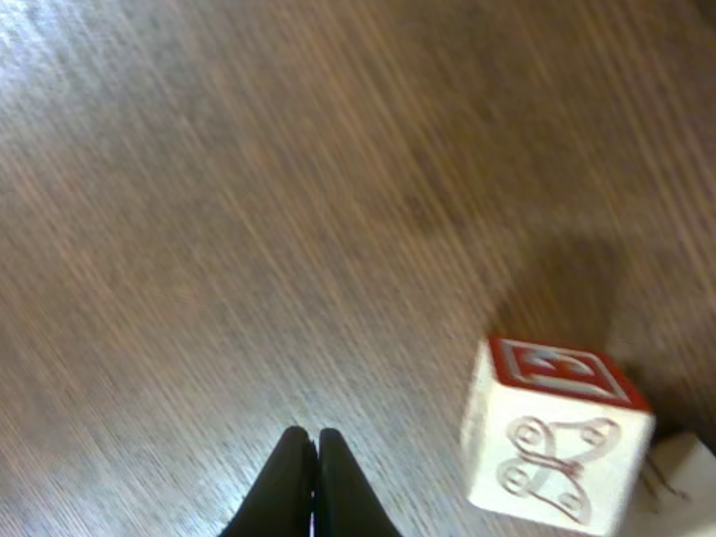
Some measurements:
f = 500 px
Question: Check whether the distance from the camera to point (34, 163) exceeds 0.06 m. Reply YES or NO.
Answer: YES

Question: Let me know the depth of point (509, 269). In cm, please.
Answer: 12.8 cm

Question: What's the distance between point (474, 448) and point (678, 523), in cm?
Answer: 4.3 cm

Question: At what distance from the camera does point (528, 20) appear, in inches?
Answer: 4.5 in

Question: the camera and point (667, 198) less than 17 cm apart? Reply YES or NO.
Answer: YES

